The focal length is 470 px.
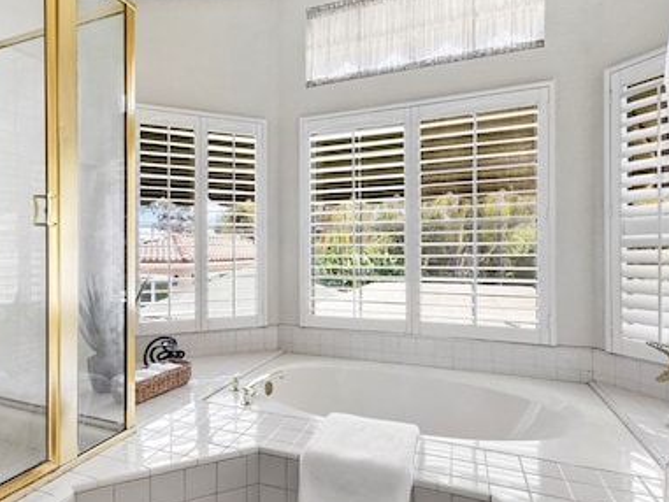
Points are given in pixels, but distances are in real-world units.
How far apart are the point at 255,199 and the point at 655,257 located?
2.14 metres

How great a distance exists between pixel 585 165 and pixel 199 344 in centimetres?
237

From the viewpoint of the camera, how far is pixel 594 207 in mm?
2486

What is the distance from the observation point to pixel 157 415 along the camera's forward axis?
77.7 inches

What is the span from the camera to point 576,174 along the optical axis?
8.23 ft

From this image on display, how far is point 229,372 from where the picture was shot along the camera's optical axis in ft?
8.48

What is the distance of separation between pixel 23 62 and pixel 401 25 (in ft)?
6.76

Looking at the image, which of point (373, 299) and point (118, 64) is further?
point (373, 299)

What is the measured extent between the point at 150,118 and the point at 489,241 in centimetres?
207

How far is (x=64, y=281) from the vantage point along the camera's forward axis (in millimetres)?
1536

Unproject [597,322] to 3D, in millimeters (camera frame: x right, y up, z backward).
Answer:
(1312, -360, -2499)

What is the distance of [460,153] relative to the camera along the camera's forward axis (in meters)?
2.69

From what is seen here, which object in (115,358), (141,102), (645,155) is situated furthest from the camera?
(141,102)

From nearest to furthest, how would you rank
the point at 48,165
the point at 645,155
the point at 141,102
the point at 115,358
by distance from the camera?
the point at 48,165, the point at 115,358, the point at 645,155, the point at 141,102

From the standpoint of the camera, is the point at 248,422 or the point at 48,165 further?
the point at 248,422

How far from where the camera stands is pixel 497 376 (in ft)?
8.53

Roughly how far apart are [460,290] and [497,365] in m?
0.45

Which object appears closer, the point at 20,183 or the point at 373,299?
the point at 20,183

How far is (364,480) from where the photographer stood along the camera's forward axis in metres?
1.52

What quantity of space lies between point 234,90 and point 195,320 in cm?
149

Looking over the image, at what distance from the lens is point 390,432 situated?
5.69 ft

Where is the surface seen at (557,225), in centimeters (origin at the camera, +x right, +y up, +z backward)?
(114, 13, -254)

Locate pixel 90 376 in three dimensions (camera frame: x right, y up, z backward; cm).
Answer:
(-93, -48, -170)
